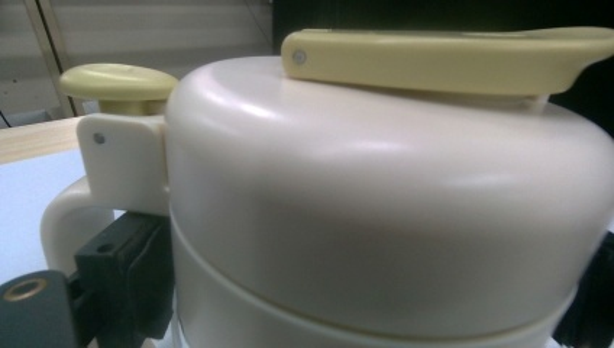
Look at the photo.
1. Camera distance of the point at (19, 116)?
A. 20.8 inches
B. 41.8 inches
B
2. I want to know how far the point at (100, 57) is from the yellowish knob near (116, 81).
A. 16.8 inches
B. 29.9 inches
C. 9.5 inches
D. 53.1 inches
D
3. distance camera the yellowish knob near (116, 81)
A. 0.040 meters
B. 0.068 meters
B
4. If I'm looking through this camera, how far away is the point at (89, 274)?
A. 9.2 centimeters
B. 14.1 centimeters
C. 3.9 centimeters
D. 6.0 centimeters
D
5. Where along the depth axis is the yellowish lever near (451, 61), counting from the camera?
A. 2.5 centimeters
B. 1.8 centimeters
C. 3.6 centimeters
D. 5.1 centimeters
D
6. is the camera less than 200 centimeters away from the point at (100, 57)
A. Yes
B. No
A
